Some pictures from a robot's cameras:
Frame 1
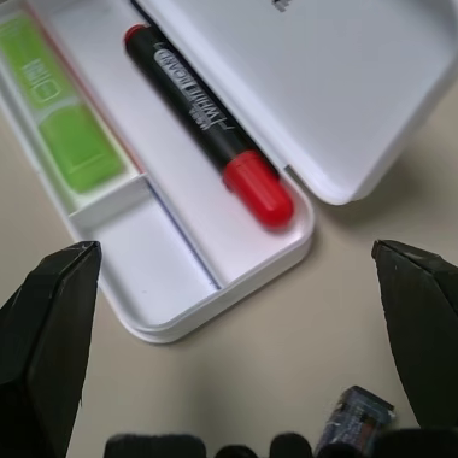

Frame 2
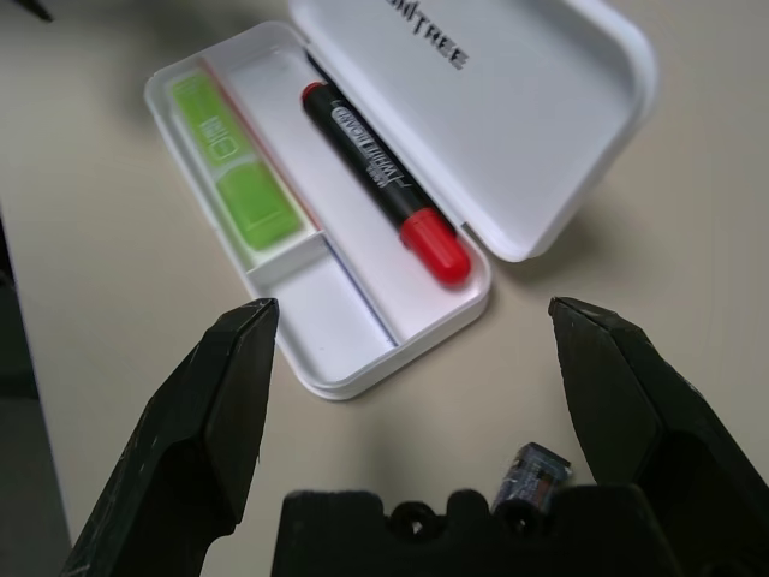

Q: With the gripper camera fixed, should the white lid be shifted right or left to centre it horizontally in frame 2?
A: Left
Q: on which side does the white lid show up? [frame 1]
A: Right
